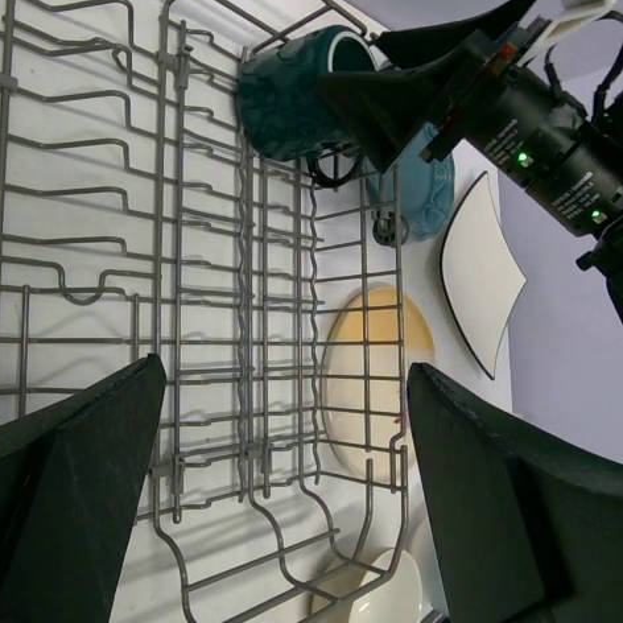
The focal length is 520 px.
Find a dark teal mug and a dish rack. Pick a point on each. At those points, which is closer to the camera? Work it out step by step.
Dark teal mug: pixel (289, 124), depth ≈ 39.4 cm
Dish rack: pixel (87, 219), depth ≈ 32.8 cm
Comparison: 32.8 < 39.4
Closer to the camera: dish rack
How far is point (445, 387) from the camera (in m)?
0.12
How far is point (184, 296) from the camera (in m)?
0.38
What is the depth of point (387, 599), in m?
0.55
